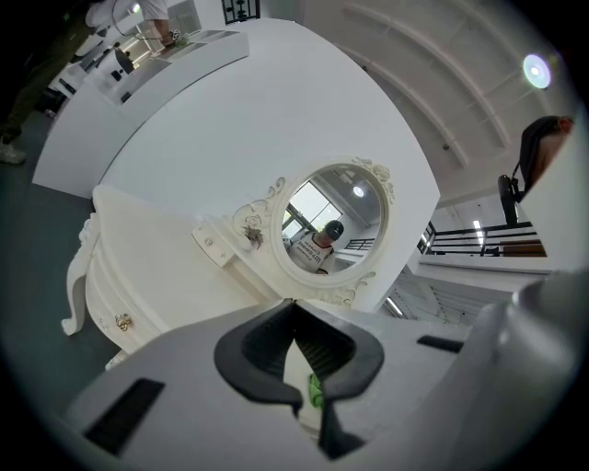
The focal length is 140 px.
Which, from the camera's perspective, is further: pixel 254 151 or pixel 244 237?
pixel 254 151

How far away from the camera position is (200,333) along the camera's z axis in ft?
0.172

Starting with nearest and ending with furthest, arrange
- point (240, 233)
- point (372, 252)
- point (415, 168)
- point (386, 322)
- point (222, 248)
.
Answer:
1. point (386, 322)
2. point (222, 248)
3. point (240, 233)
4. point (372, 252)
5. point (415, 168)

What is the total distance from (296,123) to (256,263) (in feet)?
2.317

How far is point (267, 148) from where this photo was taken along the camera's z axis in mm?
576

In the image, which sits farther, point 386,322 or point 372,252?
point 372,252

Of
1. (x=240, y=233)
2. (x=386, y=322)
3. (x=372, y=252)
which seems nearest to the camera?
(x=386, y=322)

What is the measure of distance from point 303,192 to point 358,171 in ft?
1.042

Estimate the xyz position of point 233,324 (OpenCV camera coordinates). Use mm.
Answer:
(-34, 51, 66)

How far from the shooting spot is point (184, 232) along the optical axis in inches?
15.09

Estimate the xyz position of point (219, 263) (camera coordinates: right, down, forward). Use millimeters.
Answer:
(-249, 99, 419)

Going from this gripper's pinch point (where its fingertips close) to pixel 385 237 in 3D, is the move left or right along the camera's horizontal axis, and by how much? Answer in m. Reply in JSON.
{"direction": "right", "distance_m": 0.428}

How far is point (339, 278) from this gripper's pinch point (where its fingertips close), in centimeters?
51.1

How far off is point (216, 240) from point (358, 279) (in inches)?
23.26

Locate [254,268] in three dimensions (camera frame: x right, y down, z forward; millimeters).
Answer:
(-132, 113, 435)

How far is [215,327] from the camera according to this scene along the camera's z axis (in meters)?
0.061

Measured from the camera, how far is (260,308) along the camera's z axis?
0.089 meters

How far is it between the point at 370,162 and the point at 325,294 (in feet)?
2.246

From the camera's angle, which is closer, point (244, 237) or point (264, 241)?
point (244, 237)

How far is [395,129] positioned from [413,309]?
5.215 meters

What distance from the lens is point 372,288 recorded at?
1.976 feet

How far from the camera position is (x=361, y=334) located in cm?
5.5

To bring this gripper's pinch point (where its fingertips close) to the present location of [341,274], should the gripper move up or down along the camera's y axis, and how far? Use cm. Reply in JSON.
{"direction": "down", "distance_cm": 12.7}

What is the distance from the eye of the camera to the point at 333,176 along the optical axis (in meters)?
0.651

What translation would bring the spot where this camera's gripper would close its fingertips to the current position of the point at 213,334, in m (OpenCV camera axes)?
(-0.048, -0.003, -0.056)

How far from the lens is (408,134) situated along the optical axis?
729mm

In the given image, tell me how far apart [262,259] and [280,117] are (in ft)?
2.371
